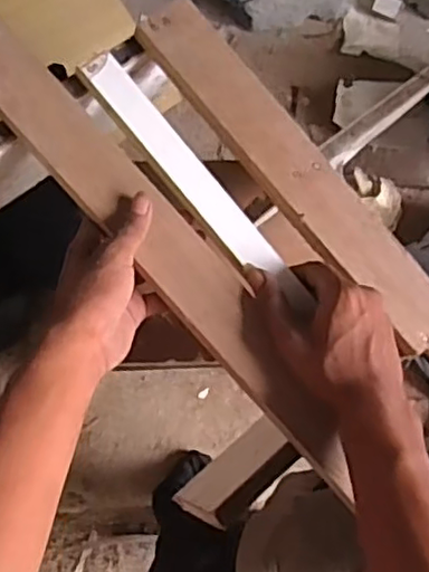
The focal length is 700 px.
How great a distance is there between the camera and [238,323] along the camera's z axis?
20.76 inches

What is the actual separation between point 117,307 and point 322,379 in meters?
0.151

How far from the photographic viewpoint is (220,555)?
78.0 cm

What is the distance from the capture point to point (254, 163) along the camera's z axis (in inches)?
22.03

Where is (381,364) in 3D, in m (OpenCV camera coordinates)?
(0.115, 0.054, 0.500)

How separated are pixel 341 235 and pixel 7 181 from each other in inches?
11.32

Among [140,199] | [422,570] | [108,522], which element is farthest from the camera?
[108,522]

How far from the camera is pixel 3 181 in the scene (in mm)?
592

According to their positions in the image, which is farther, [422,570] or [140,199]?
[140,199]

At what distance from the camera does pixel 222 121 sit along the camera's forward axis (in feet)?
1.838

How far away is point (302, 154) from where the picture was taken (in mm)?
572

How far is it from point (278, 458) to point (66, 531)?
475 millimetres

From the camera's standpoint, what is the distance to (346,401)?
19.12 inches

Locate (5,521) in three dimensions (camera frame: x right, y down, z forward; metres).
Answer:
(-0.114, 0.128, 0.374)

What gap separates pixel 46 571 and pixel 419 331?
1.984 ft

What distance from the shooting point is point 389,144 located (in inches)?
39.18

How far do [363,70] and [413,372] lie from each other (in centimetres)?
44.5

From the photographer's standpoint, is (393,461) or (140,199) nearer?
(393,461)

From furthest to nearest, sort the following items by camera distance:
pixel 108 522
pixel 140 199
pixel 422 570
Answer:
1. pixel 108 522
2. pixel 140 199
3. pixel 422 570

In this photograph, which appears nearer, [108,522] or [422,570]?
[422,570]

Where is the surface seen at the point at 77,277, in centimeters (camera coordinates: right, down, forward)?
(-9.4, -0.6, 47.4)

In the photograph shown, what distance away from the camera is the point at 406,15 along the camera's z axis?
1075mm

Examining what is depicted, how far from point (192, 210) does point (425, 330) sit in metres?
0.203
